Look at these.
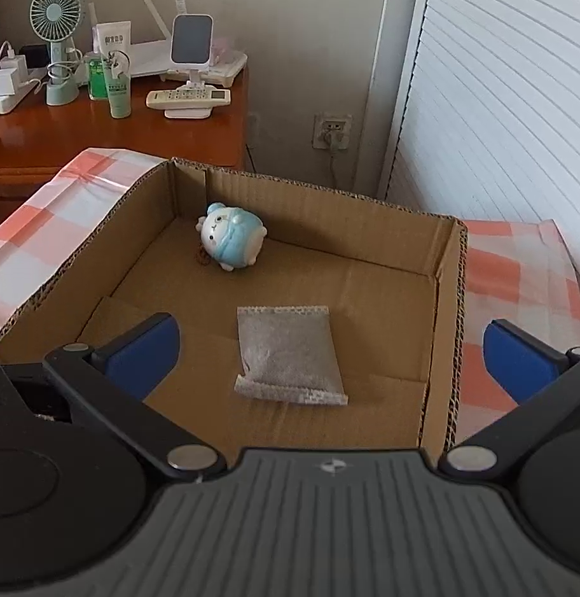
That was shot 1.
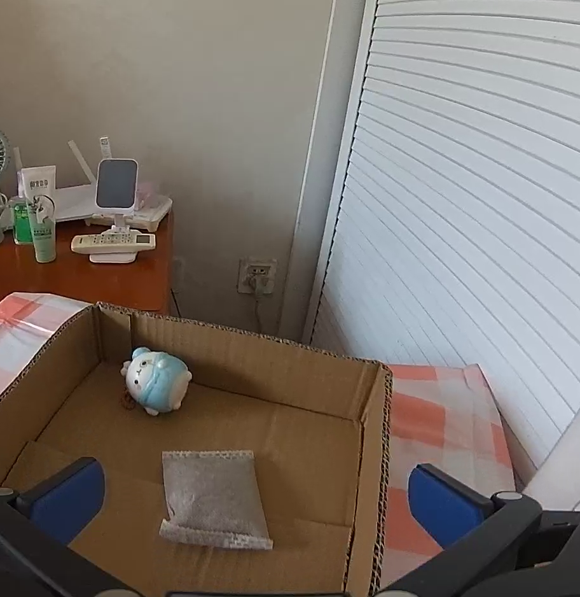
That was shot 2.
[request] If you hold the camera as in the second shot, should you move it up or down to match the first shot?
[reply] Down.
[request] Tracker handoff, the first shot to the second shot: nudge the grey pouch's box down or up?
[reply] Down.
